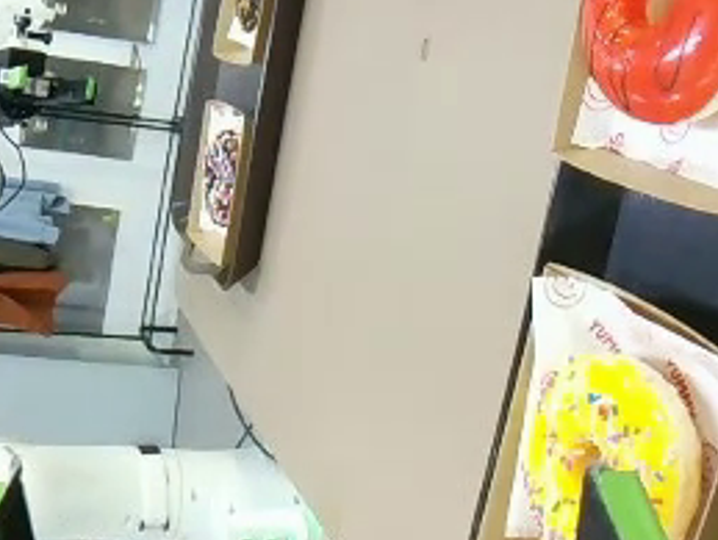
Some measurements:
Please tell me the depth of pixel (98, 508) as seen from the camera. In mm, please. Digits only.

1037

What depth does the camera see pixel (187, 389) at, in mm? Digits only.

4478

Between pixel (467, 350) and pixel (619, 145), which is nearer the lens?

pixel (619, 145)

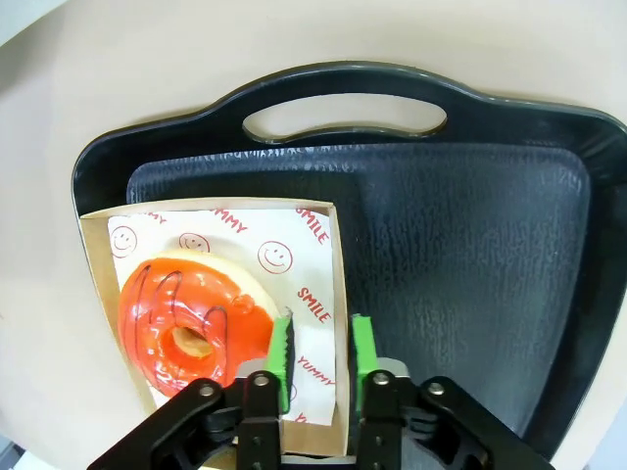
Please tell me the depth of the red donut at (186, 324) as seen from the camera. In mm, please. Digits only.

145

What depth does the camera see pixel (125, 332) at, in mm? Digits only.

154

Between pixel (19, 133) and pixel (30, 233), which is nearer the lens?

pixel (19, 133)

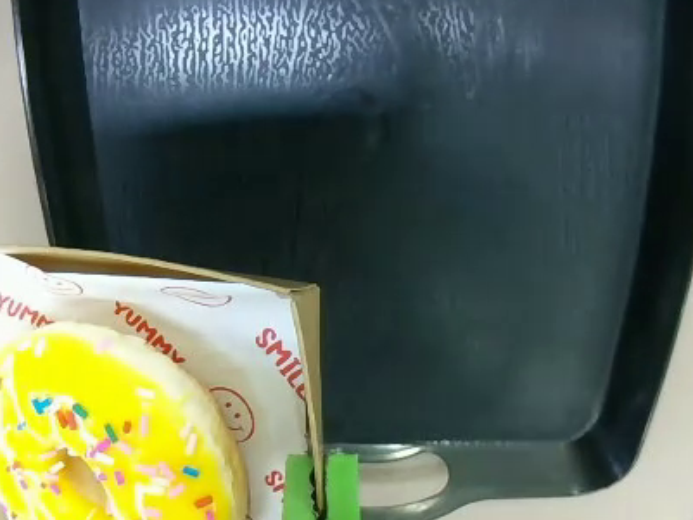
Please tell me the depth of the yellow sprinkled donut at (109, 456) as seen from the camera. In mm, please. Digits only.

141

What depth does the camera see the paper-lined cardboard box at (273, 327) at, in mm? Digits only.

137

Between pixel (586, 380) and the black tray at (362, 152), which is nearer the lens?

black tray at (362, 152)

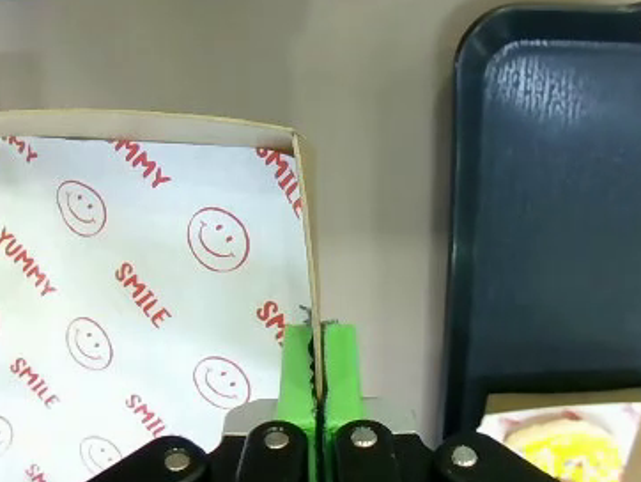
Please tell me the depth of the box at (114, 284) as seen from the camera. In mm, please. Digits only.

168

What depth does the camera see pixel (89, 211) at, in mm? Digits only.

162

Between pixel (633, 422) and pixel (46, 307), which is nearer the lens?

pixel (46, 307)

